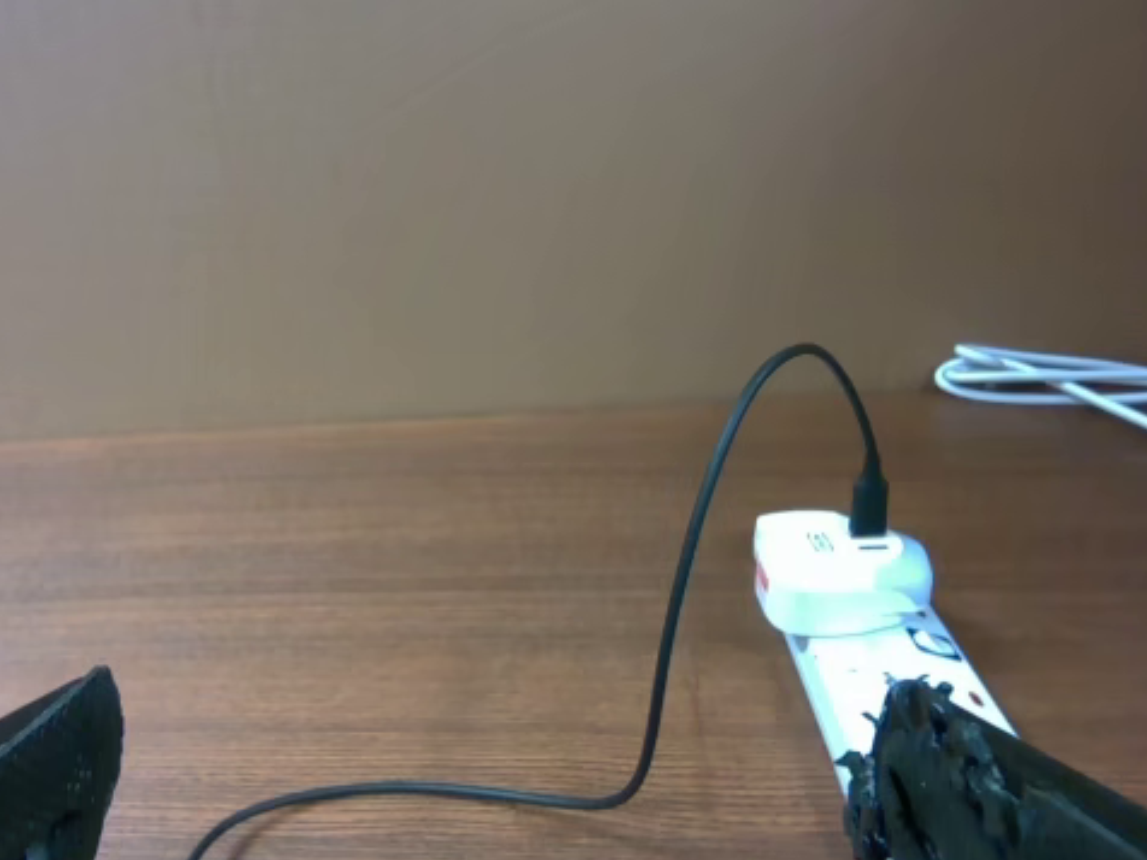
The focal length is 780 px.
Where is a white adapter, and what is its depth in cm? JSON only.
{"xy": [846, 588], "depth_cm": 32.5}
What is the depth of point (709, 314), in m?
0.60
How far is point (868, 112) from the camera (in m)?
0.53
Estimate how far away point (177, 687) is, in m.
0.37
